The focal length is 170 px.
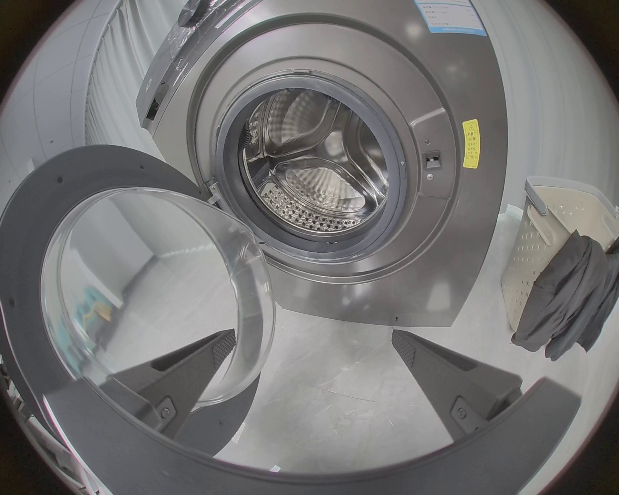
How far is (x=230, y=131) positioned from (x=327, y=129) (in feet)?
0.993

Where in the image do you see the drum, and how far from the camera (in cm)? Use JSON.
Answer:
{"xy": [316, 174], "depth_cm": 52.5}

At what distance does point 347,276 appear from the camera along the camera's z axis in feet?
1.154

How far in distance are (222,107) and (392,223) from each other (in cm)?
31.0

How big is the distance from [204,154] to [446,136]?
0.374 meters

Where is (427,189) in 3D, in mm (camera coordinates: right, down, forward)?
(147, -72, 178)

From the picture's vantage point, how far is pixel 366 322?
47.7 cm

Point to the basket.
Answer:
(547, 213)

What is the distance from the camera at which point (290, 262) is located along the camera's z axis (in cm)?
39.2

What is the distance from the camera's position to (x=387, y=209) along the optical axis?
0.221 meters

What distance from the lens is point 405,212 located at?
0.211 metres

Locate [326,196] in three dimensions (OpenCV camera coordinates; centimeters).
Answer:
(5.7, -17.1, 54.8)

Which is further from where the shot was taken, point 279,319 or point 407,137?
point 279,319

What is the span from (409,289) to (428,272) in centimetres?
6.6

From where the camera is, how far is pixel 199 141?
0.241m

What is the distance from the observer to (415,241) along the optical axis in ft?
0.764

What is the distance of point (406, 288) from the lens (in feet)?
1.017

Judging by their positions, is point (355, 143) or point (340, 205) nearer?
point (355, 143)

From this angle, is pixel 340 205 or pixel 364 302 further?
pixel 340 205
